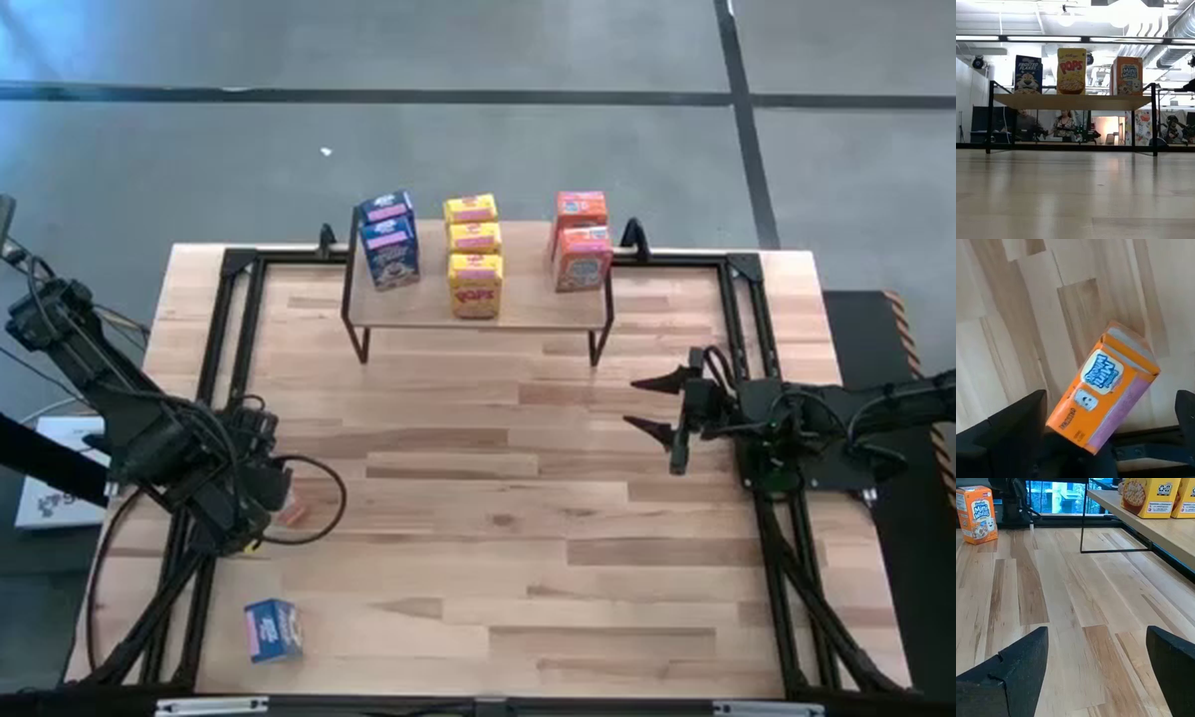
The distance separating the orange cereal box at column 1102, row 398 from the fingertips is 0.033 meters.
